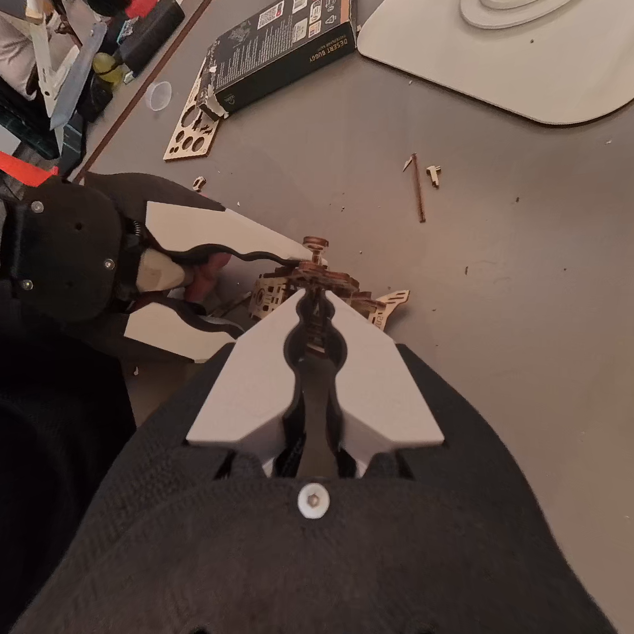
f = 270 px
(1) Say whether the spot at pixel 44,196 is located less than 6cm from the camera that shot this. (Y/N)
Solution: N
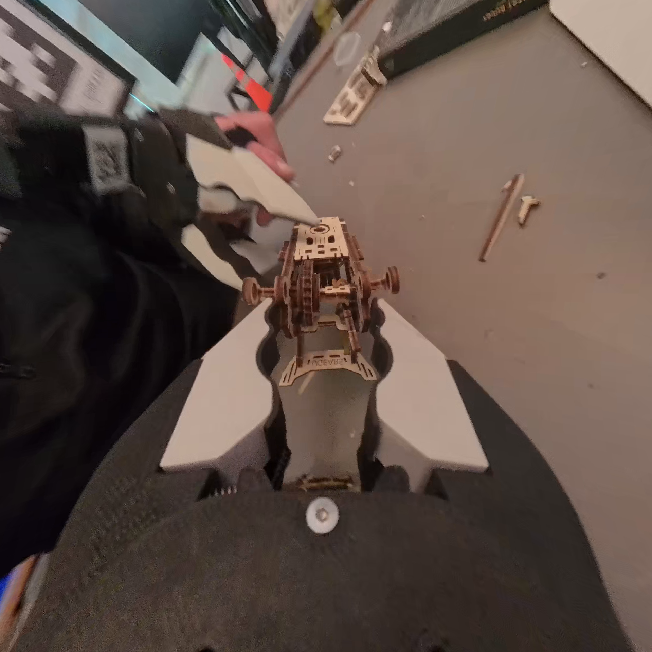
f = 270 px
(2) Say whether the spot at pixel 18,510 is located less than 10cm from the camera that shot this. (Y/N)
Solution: N
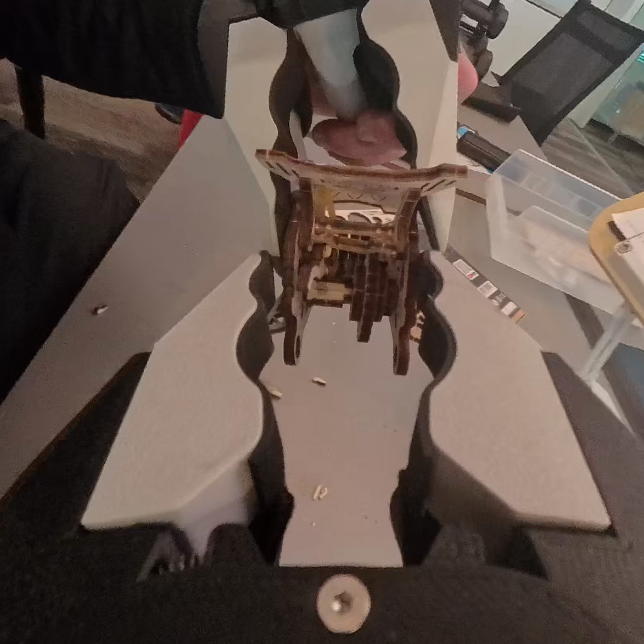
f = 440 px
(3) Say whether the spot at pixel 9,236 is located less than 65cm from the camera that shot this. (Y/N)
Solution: Y
